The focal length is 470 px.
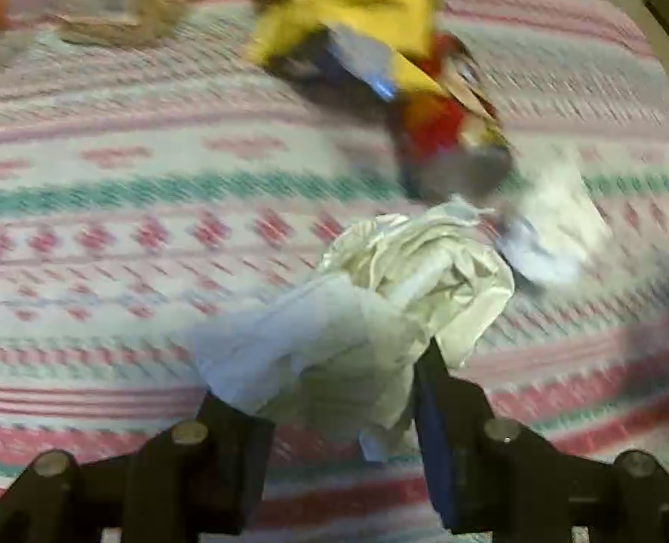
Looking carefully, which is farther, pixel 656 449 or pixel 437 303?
pixel 656 449

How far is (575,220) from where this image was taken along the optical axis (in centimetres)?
21.7

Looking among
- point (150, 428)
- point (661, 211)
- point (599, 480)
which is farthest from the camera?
point (661, 211)

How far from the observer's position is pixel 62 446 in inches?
6.33

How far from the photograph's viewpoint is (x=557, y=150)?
266 mm

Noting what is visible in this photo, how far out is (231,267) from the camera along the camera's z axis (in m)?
0.203

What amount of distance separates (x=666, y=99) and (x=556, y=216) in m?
0.259

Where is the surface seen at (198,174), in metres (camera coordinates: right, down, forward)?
(-0.067, -0.047, 0.218)

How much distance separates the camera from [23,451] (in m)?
0.156

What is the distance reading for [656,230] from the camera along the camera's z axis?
253 mm

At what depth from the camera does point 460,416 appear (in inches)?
3.31

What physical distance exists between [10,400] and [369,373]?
0.167 meters

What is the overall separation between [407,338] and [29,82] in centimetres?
27.5

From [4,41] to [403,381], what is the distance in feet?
1.110

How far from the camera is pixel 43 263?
190mm

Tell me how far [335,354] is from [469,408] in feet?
0.098

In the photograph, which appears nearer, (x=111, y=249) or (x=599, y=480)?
(x=599, y=480)

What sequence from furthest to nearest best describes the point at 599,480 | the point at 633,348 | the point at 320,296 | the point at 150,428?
1. the point at 633,348
2. the point at 150,428
3. the point at 320,296
4. the point at 599,480

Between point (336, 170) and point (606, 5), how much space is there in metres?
0.391

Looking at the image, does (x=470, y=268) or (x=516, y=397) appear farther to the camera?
(x=516, y=397)

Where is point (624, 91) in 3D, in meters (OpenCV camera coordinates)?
(0.239, -0.142, 0.305)

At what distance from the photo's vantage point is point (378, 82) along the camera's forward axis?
16.8 cm

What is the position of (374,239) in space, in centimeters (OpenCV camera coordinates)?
(1.1, -0.9, 12.7)
